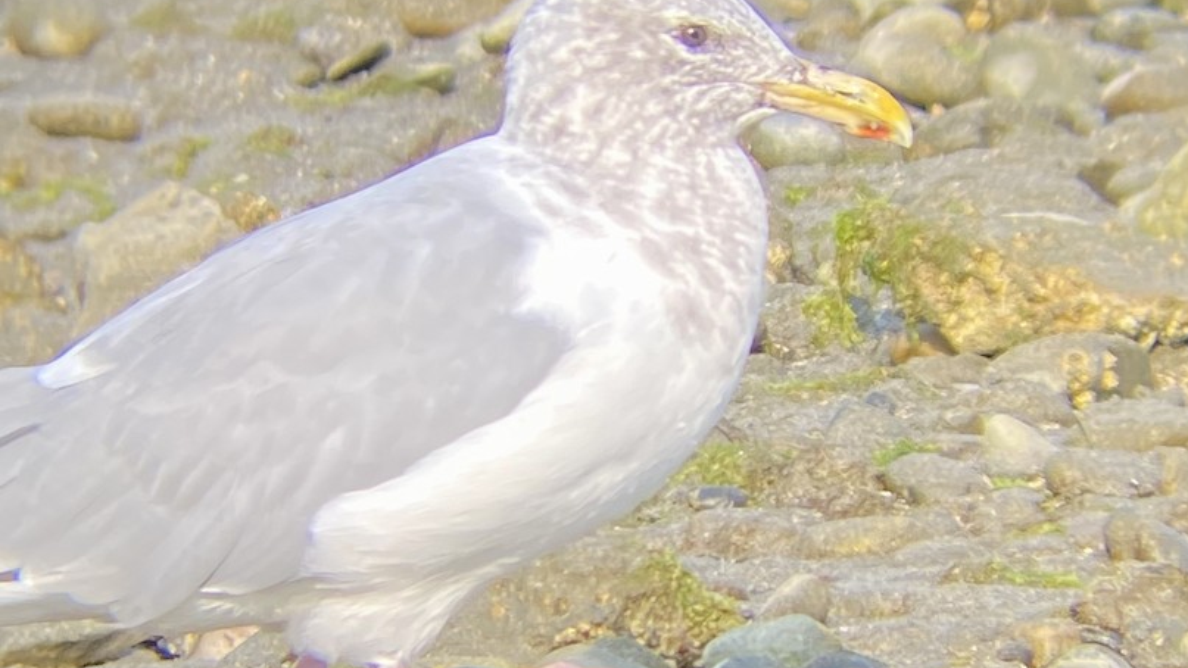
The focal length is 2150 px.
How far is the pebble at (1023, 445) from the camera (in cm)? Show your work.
Edge pixels: (981, 445), (1056, 446)
Physical size ≈ 20.2 cm
Size in the image = sqrt((1056 - 981)^2 + (446 - 445)^2) = 75 px
Depth = focal length * physical size / size in the image = 2150 * 20.2 / 75 = 579.1 cm
